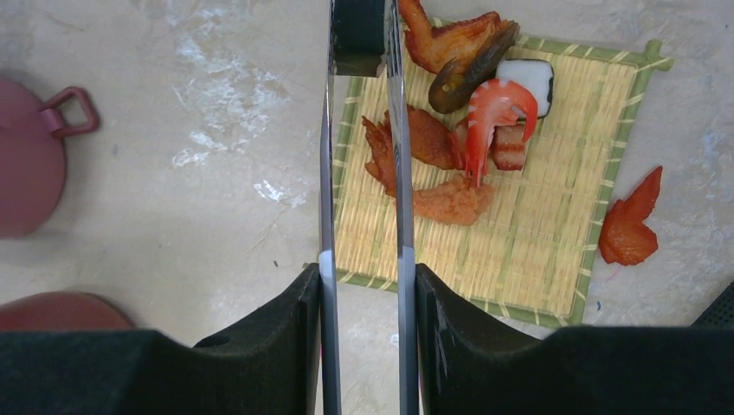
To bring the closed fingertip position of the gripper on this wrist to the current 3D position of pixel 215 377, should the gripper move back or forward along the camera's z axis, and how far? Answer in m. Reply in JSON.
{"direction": "back", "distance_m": 0.102}

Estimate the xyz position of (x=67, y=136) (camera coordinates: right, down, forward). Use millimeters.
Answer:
(-260, -65, 314)

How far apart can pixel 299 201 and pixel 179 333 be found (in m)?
0.164

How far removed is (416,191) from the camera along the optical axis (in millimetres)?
288

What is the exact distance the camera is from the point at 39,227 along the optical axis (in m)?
0.333

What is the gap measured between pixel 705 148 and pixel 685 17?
0.098 metres

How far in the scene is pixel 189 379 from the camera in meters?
0.043

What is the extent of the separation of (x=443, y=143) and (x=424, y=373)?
0.197 m

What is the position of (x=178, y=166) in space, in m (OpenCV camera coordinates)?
(-0.165, -0.039, 0.317)

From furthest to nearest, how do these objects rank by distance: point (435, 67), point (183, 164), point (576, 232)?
point (183, 164) > point (576, 232) > point (435, 67)

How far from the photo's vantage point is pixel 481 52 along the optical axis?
25.7 cm

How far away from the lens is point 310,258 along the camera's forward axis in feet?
1.040

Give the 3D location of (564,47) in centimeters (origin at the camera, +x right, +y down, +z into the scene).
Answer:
(13.9, -12.0, 27.1)

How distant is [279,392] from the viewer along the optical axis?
0.070m

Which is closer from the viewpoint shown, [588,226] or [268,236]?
[588,226]

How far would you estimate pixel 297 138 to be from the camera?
0.307m

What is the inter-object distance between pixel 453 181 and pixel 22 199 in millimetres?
333

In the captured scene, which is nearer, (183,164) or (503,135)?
(503,135)

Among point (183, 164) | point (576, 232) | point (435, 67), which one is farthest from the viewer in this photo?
point (183, 164)

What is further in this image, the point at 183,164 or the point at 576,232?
the point at 183,164

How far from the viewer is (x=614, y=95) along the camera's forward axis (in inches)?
10.59

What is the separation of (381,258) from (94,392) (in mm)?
274

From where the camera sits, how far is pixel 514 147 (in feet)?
0.884

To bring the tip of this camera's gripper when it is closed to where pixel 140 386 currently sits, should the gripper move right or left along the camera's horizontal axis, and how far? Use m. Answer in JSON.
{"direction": "left", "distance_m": 0.020}

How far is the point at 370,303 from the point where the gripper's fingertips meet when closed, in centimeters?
17.6

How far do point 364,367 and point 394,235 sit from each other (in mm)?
121

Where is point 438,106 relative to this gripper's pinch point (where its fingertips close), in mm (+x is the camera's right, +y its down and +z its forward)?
(48, -103, 123)
